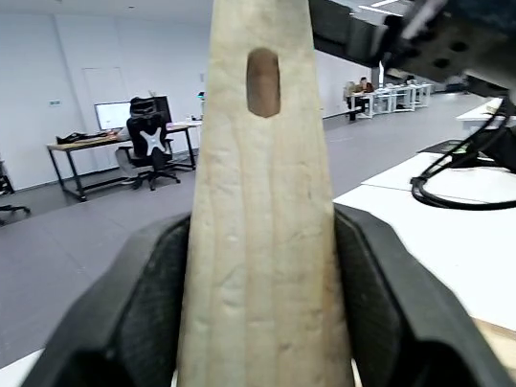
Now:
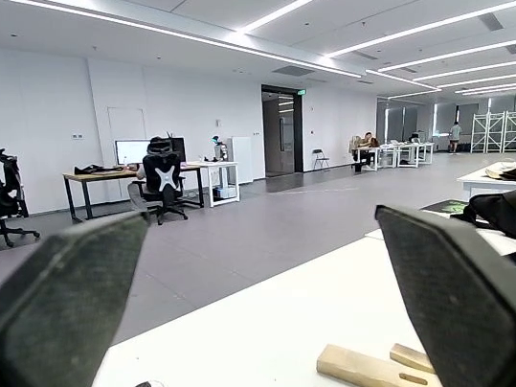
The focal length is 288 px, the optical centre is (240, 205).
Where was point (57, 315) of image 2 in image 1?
on the gripper
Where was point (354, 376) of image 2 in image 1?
hidden
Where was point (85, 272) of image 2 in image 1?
on the gripper
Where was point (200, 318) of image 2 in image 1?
hidden
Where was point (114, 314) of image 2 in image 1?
on the gripper
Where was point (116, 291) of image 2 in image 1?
on the gripper
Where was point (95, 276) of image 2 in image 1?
on the gripper
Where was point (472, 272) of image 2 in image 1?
on the gripper
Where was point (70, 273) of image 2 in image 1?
on the gripper
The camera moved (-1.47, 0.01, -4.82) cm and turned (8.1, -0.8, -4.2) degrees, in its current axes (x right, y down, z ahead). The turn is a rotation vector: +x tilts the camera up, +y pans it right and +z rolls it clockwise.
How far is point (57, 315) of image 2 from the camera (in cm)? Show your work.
Match in image 1: it moves with the camera, so can't triangulate
Estimated depth: about 5.5 cm
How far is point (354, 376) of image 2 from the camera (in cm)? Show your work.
Match in image 1: hidden, so can't triangulate
Estimated depth: about 32.2 cm
